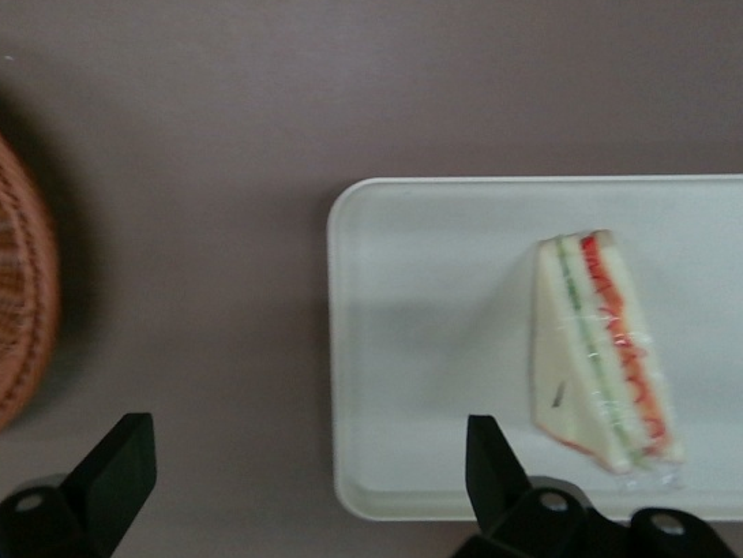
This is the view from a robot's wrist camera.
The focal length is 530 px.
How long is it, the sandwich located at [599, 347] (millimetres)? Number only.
147
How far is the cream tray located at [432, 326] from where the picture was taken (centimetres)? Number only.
37.8
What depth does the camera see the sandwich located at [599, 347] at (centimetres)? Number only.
31.0
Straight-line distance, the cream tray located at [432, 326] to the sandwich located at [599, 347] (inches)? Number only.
4.4
